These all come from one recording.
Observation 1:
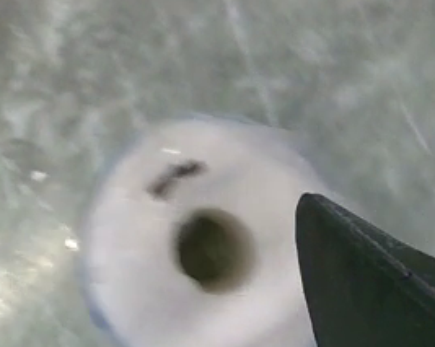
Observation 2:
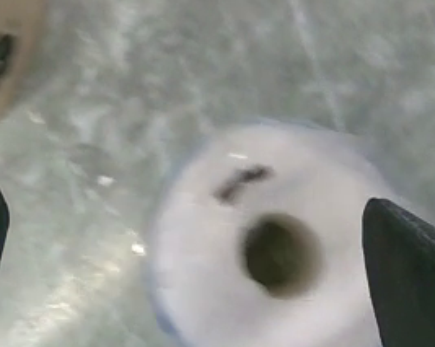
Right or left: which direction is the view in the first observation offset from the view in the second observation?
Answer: right
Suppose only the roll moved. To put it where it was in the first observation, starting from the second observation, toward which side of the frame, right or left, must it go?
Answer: left
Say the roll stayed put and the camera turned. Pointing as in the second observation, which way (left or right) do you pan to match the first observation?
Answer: right
